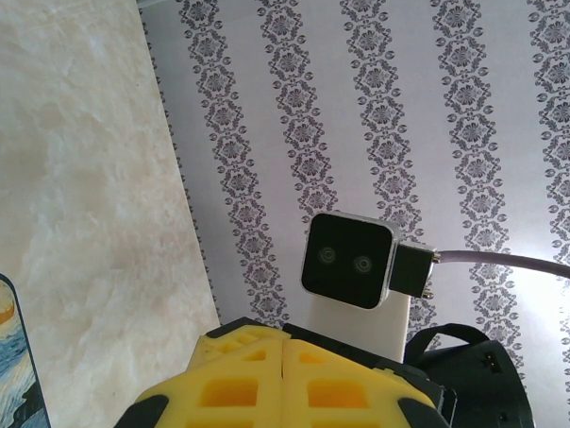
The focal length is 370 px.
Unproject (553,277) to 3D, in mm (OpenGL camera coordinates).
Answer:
(457, -108, -629)

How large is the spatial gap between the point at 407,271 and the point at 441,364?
0.296ft

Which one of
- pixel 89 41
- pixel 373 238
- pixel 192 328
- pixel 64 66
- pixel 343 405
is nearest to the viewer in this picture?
pixel 343 405

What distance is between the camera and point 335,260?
18.8cm

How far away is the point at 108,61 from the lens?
1.512 ft

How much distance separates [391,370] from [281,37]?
0.597 m

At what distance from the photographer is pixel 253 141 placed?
0.662m

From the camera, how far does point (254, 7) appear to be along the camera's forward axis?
623 millimetres

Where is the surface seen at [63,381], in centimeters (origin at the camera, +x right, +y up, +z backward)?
(-18.5, -14.0, -30.1)

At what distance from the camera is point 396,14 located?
1.952 ft

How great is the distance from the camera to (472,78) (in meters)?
0.595

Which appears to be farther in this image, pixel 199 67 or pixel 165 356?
pixel 199 67

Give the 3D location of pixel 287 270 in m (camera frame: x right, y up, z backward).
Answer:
(0.004, -0.106, -0.694)

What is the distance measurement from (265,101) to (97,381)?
1.603ft

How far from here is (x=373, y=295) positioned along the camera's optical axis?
0.178m

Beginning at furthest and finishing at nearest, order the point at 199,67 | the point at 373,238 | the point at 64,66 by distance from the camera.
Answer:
the point at 199,67
the point at 64,66
the point at 373,238

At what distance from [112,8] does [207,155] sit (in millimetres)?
263

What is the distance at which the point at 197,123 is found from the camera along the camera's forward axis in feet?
2.196

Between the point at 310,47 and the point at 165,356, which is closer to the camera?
the point at 165,356

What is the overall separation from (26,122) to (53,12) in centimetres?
14.2

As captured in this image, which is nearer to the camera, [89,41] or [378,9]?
[89,41]

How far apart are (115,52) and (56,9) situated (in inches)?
3.96

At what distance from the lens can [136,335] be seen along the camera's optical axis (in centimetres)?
40.9
